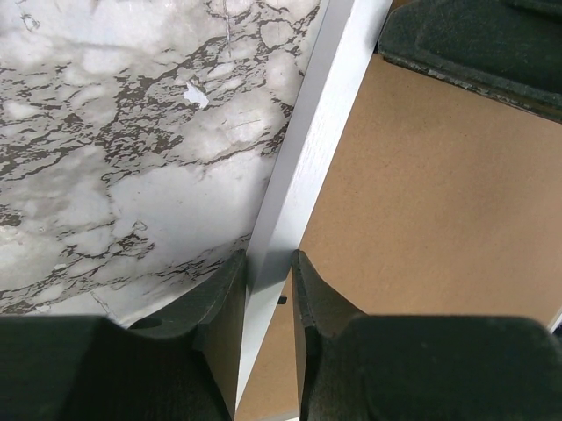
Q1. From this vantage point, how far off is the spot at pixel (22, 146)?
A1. 0.098 metres

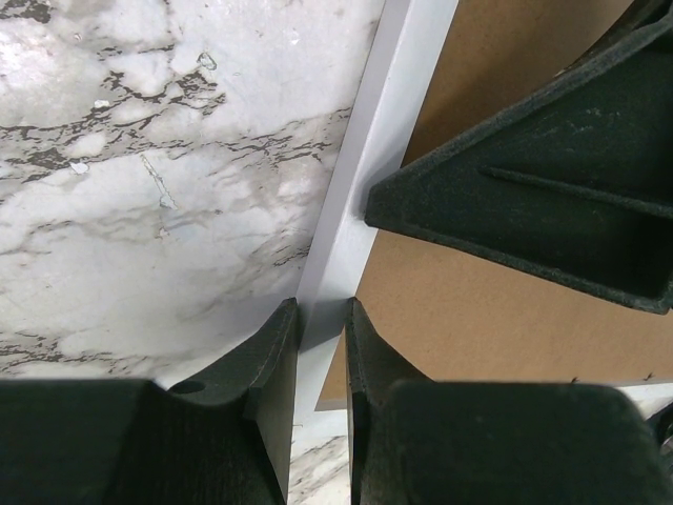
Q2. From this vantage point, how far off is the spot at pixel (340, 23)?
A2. 0.120 metres

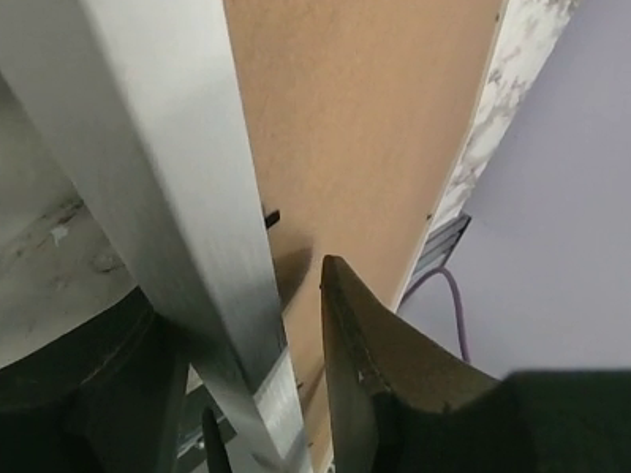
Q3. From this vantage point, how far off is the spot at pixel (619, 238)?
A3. 0.740 metres

